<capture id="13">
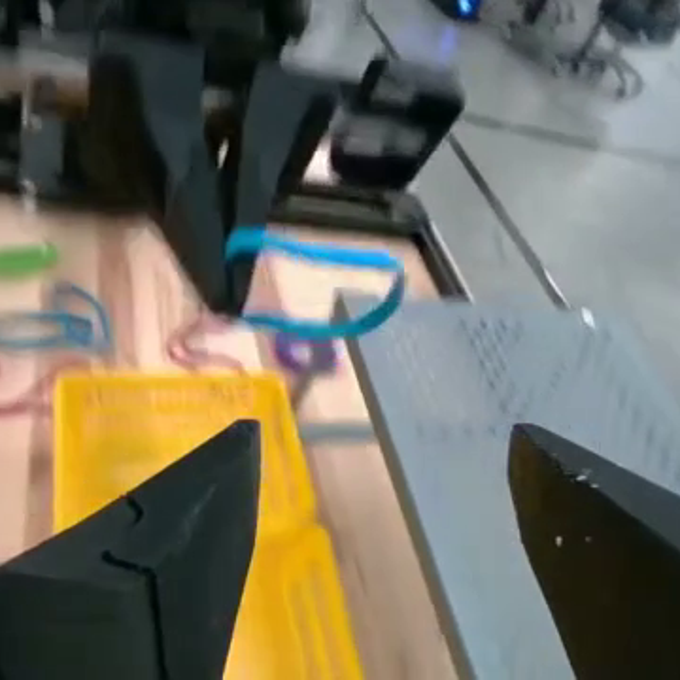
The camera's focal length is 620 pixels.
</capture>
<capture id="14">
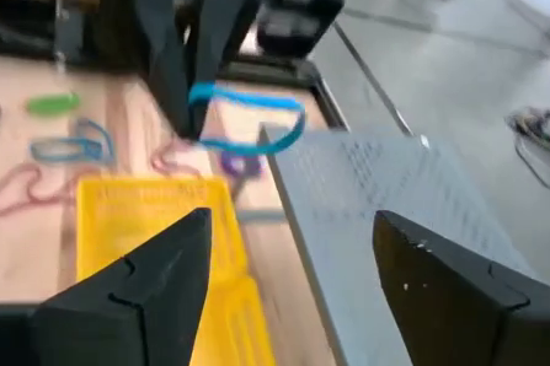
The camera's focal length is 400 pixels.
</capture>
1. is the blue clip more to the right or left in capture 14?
left
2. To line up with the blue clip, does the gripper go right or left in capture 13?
left
